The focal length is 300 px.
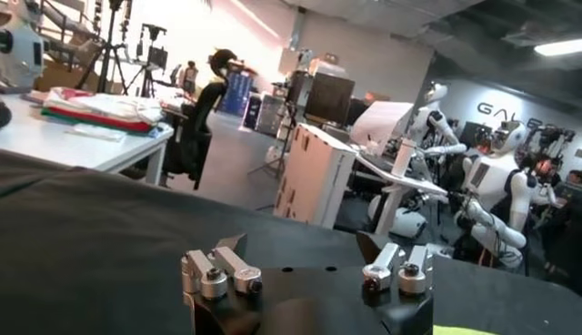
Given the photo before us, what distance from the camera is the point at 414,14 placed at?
237.08 inches

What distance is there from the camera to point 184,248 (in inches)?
17.19

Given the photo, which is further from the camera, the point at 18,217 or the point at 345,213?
the point at 345,213

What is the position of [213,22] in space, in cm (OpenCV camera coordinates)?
(-163.5, -305.3, 621.7)

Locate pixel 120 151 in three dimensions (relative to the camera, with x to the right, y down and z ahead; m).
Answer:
(-0.428, -0.043, 0.745)

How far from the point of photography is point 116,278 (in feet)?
1.132

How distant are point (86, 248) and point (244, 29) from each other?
22.380 ft

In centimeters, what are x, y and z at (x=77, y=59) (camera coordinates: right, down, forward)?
(-247.0, -125.7, 342.1)

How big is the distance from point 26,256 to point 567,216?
11.766ft

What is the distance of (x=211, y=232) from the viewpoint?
1.636 ft

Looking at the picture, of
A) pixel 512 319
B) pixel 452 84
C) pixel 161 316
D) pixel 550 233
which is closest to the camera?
pixel 161 316

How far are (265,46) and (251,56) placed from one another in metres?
0.395

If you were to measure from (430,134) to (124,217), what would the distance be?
2919 mm

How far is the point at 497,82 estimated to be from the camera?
620.1 centimetres

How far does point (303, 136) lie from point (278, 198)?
505 millimetres

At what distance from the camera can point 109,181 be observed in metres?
0.555

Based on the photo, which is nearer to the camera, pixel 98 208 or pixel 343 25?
pixel 98 208

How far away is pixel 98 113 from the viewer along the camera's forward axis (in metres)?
0.842

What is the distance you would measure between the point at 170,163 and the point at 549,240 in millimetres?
3319

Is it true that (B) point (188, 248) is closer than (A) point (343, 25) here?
Yes

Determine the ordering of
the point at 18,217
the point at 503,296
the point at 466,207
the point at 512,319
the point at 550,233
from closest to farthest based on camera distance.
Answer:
1. the point at 18,217
2. the point at 512,319
3. the point at 503,296
4. the point at 466,207
5. the point at 550,233

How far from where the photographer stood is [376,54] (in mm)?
7050

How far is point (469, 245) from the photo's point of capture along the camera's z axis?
2.120 metres
